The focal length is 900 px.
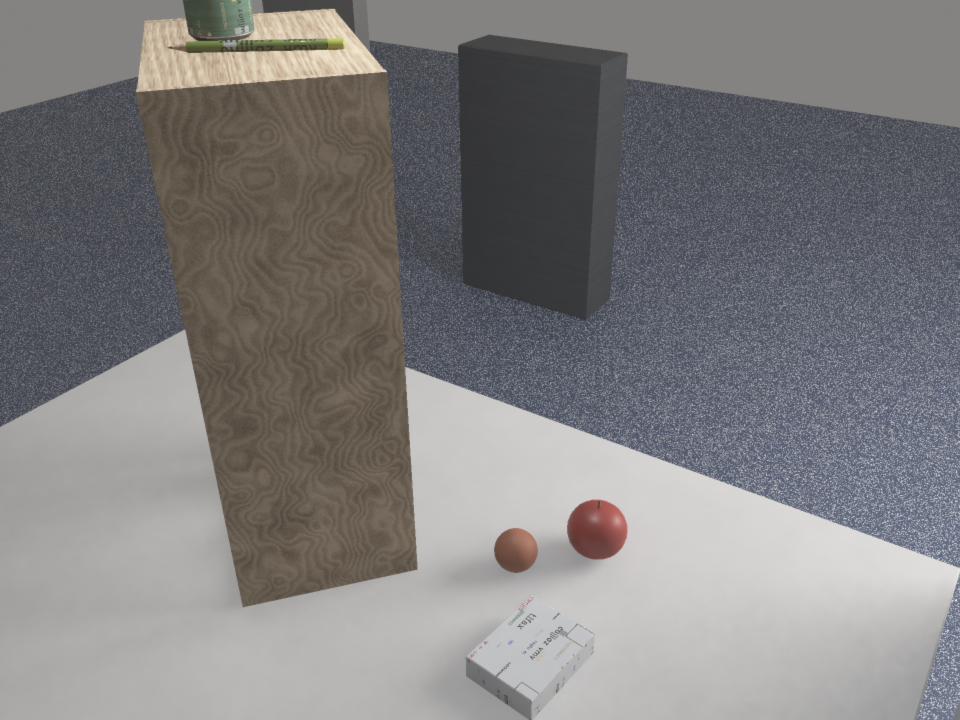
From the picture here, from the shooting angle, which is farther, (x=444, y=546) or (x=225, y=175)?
(x=444, y=546)

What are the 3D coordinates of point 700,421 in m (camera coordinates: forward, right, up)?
(2.404, 0.590, -0.165)

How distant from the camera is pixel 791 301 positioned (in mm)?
2980

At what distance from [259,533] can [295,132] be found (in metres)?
0.37

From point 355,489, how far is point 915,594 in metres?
0.54

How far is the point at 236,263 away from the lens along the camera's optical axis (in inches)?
26.56

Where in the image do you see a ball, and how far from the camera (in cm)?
(515, 550), 85.7 cm

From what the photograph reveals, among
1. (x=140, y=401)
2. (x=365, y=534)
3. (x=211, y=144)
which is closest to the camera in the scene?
(x=211, y=144)

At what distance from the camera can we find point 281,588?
0.85 meters

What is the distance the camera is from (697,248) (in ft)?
10.97

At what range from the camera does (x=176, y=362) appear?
4.018 feet

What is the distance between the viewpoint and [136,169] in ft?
13.58

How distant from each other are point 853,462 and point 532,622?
1704 mm

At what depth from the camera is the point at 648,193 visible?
382.4 centimetres

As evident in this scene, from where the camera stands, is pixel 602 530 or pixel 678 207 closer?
pixel 602 530

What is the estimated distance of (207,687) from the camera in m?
0.77

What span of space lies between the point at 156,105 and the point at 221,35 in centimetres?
14.4

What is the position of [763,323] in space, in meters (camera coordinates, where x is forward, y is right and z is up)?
(2.855, 0.901, 0.116)
